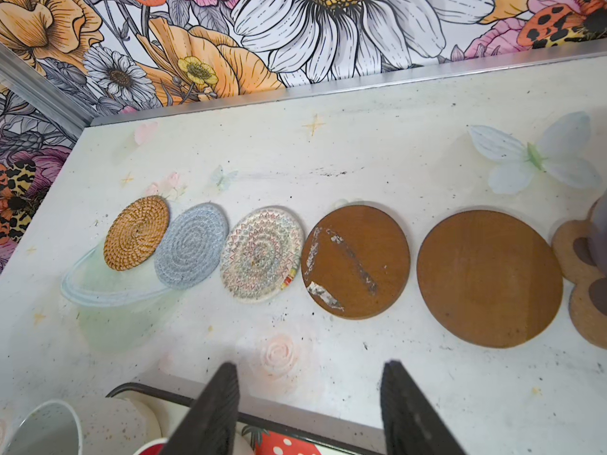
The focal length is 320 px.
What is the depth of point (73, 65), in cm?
58.7
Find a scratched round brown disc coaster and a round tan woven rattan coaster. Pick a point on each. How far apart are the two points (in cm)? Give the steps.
Scratched round brown disc coaster: at (487, 266), depth ≈ 27.5 cm
Round tan woven rattan coaster: at (138, 228), depth ≈ 46.3 cm
Difference in the image plane ≈ 39.9 cm
Depth difference = 46.3 − 27.5 = 18.8 cm
Straight-line distance = √(difference in the image plane² + depth difference²) = √(39.9² + 18.8²) = 44.1 cm
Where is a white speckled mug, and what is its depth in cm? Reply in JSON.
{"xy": [87, 432], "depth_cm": 24.4}
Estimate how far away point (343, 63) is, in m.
0.464
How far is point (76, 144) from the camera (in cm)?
64.9
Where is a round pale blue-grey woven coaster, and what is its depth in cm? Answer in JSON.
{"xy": [186, 259], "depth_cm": 40.2}
